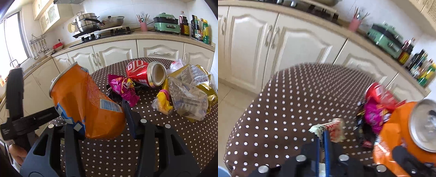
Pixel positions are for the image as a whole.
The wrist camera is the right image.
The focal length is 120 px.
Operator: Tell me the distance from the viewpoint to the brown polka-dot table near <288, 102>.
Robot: Depth: 7.0 inches.
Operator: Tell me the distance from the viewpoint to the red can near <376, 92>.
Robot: Depth: 9.6 inches.
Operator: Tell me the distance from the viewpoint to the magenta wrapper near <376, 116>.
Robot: Depth: 7.6 inches.
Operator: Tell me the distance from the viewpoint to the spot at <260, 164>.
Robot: Depth: 3.6 inches.
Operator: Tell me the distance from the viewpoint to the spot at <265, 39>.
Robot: Depth: 25.5 inches.
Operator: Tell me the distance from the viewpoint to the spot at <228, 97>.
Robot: Depth: 32.7 inches.
